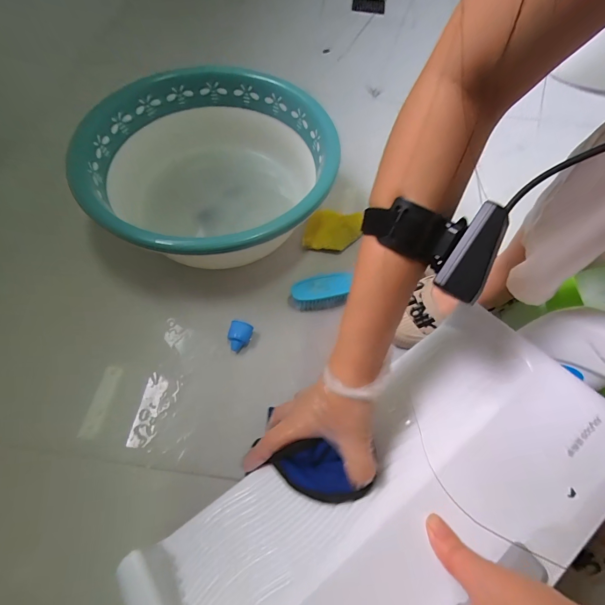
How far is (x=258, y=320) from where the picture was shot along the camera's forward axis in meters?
0.510

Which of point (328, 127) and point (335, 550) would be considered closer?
point (335, 550)

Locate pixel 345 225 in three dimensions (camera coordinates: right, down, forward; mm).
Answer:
(75, -134, 588)

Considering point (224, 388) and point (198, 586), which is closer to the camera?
point (198, 586)

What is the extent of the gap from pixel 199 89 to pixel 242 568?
664mm

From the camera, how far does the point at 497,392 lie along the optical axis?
310 millimetres

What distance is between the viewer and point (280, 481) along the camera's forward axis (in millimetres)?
303

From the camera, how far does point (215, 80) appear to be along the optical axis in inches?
22.50

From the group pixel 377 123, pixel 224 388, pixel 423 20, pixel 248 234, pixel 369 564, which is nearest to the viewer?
pixel 369 564

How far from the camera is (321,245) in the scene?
56.6 centimetres

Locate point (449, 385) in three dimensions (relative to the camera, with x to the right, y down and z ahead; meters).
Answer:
(0.143, 0.080, 0.331)

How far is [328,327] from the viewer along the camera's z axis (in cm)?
49.9

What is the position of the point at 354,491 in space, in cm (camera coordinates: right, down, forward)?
(4.2, 15.4, 27.6)

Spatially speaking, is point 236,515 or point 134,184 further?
point 134,184

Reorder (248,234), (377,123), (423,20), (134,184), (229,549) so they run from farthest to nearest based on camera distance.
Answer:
(423,20) > (377,123) > (134,184) > (248,234) > (229,549)

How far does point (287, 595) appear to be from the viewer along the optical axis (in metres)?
0.237

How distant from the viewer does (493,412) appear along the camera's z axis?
0.983 ft

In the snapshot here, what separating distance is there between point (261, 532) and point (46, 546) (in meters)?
0.328

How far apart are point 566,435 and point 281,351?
0.325 meters

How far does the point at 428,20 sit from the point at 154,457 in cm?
134.8

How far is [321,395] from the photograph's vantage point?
0.281m

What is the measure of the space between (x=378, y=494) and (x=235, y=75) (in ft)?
2.063

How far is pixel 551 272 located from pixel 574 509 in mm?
180
